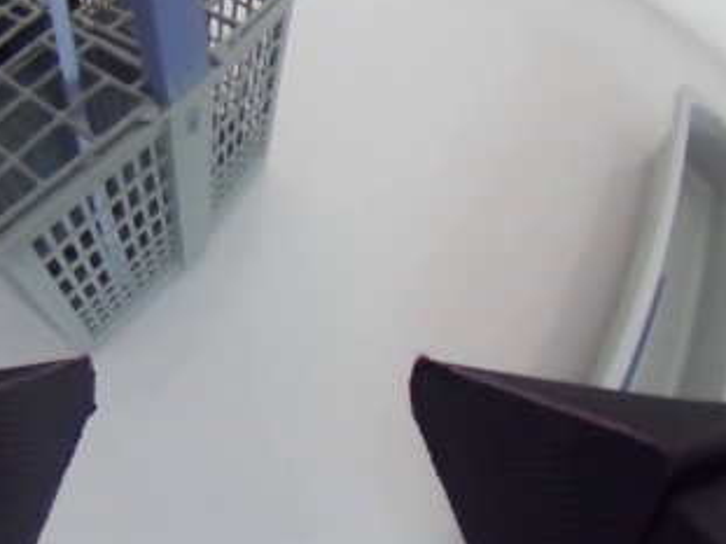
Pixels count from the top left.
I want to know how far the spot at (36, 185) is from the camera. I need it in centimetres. 11.6 centimetres.
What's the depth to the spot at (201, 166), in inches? 7.1 inches.
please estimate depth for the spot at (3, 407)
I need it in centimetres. 6.1 centimetres.
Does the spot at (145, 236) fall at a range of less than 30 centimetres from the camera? Yep.
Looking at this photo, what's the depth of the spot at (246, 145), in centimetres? 22.8 centimetres.
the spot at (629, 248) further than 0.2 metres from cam Yep.
